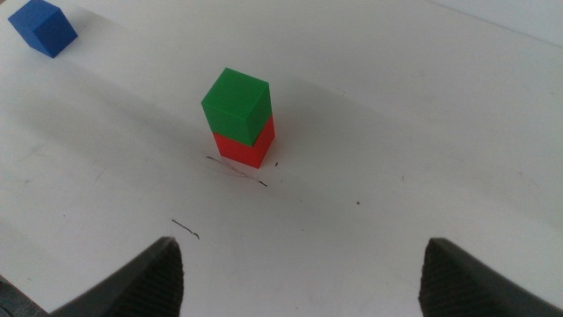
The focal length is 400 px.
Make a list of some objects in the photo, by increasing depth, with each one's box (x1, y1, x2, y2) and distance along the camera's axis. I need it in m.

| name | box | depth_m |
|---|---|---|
| green cube | [201, 68, 272, 146] | 0.376 |
| red cube | [213, 116, 274, 168] | 0.440 |
| blue cube | [9, 0, 77, 58] | 0.545 |

